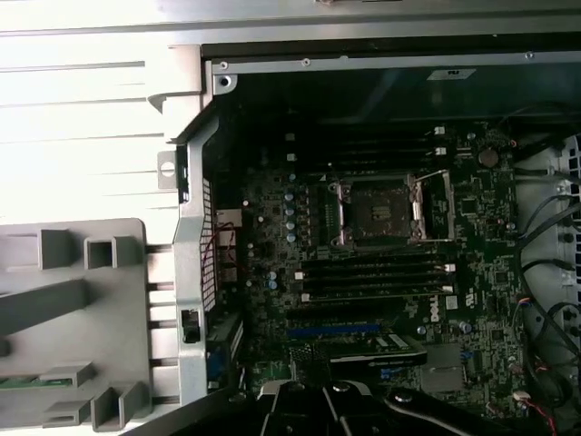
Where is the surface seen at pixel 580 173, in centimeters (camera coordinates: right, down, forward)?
(29.8, -4.9, 36.4)

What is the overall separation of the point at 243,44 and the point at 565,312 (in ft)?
1.364

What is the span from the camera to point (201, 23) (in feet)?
1.276

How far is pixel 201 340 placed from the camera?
0.691 ft

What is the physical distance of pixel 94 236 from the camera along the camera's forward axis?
374 millimetres

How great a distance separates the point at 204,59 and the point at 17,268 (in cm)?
31.3

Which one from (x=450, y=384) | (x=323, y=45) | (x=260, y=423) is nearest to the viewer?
(x=260, y=423)

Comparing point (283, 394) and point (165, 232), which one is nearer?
point (283, 394)

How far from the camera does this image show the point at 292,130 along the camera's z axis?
1.164 ft

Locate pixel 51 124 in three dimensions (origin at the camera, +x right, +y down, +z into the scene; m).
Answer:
(-0.255, -0.104, 0.382)

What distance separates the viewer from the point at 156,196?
0.382m

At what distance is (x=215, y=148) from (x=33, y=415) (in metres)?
0.342

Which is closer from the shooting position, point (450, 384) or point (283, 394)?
point (283, 394)

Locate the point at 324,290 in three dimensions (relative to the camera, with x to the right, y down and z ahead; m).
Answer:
(0.035, 0.068, 0.357)

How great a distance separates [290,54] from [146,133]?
22.7 centimetres

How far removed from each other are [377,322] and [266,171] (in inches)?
7.40

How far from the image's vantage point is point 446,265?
349 mm

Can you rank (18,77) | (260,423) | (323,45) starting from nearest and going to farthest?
(260,423), (323,45), (18,77)

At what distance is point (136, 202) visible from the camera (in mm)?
381

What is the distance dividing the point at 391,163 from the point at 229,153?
0.537 feet

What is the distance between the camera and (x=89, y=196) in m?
0.381

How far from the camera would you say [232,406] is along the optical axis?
0.099 m
